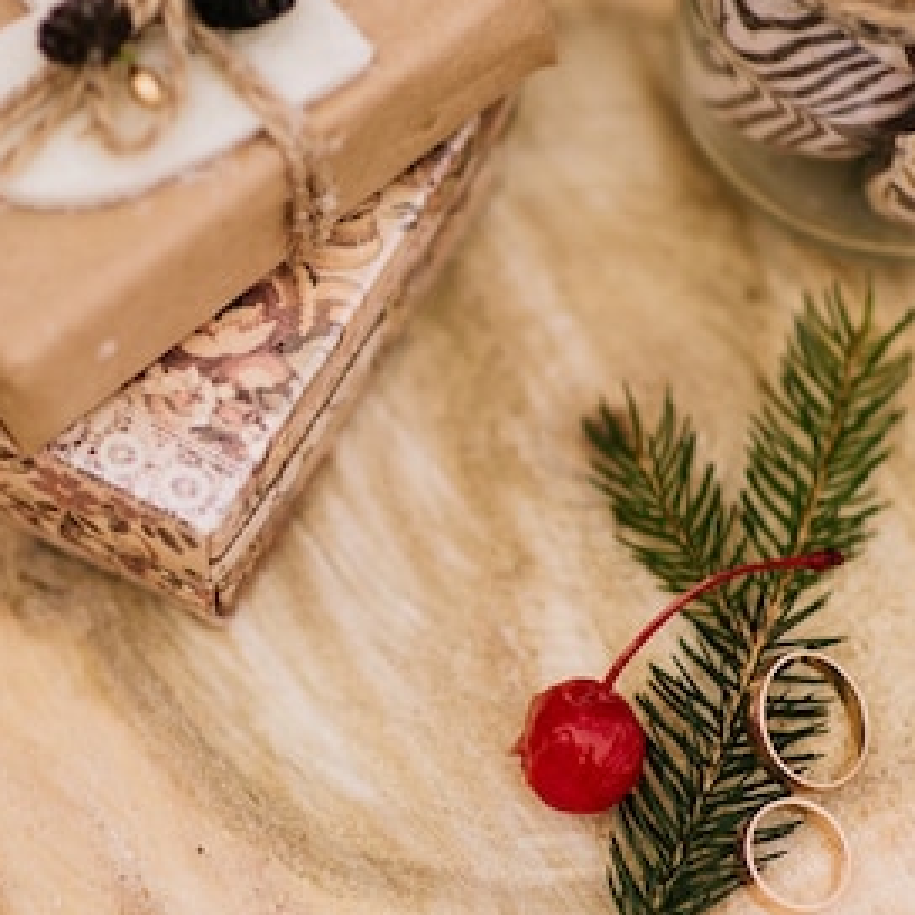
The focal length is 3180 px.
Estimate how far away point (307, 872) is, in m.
0.474
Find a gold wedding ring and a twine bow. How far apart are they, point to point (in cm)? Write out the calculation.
Gold wedding ring: at (768, 721), depth ≈ 47.8 cm
Twine bow: at (163, 11), depth ≈ 45.1 cm
Offset in the image plane ≈ 13.6 cm
Depth offset = 47.8 - 45.1 = 2.7 cm
Distance = √(offset in the image plane² + depth offset²) = √(13.6² + 2.7²) = 13.9 cm
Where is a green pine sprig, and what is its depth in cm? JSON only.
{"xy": [748, 613], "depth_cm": 48.1}
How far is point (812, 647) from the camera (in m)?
0.473
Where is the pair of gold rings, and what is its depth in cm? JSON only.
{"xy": [802, 772], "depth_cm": 47.7}
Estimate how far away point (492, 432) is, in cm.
50.7
